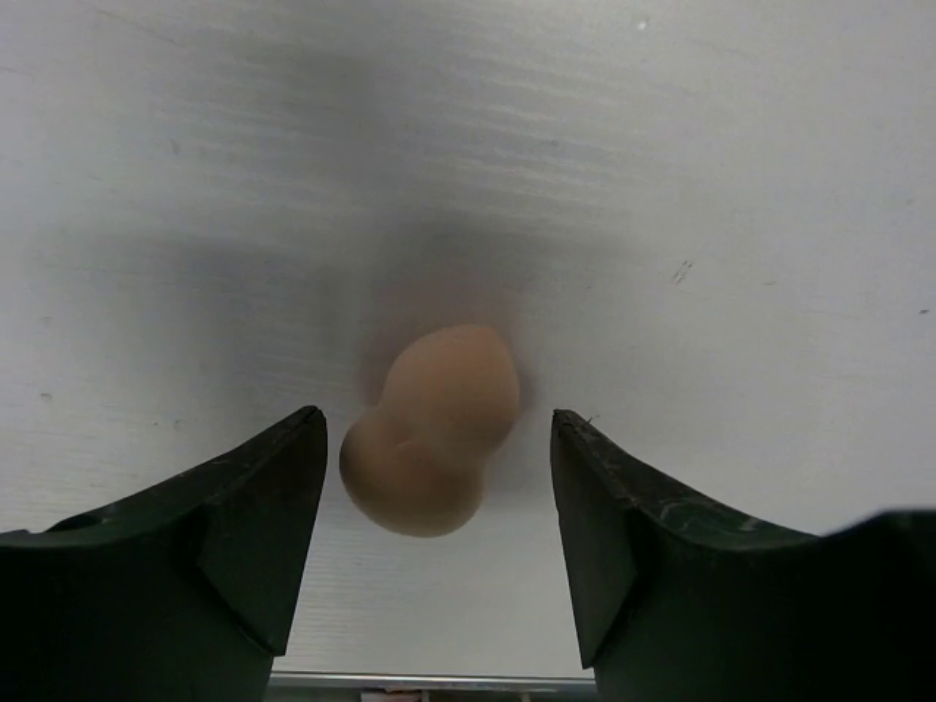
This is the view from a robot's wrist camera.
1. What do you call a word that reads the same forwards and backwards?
A word that reads the same both ways is called a palindrome.
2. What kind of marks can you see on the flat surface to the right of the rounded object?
Small dark scratches and specks
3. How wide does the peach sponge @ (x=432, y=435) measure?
3.2 cm
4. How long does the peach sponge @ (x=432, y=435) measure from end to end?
5.6 cm
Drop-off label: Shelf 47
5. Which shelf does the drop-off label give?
Shelf 47
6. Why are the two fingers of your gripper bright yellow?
They aren't yellow; they're very dark
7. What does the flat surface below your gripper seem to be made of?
Metal, by the look of it
